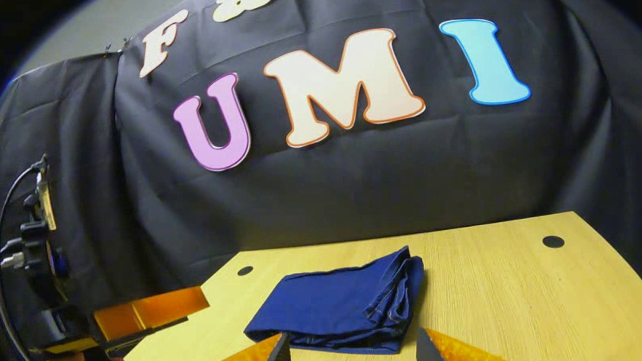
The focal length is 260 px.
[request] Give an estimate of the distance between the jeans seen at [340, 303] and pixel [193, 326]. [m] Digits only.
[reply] 0.402
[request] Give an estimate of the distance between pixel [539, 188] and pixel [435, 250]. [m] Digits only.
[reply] 0.362
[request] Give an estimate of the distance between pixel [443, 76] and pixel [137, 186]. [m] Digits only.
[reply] 1.230
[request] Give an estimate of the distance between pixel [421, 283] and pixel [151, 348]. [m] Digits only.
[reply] 0.684
